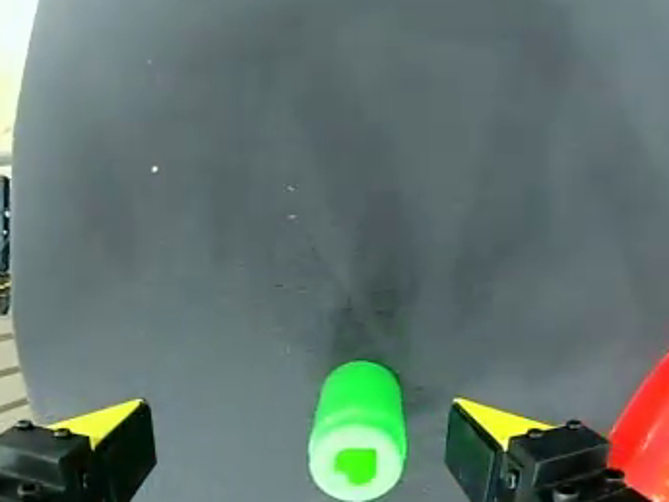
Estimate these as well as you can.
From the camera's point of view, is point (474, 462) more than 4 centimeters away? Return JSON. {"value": true}
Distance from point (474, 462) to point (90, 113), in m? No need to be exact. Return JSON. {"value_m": 0.20}
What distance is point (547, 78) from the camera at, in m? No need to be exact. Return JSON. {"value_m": 0.14}
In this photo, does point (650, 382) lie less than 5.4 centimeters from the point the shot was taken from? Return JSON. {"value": false}
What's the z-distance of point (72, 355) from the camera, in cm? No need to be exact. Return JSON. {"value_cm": 15}
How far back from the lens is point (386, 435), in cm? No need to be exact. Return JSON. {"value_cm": 8}
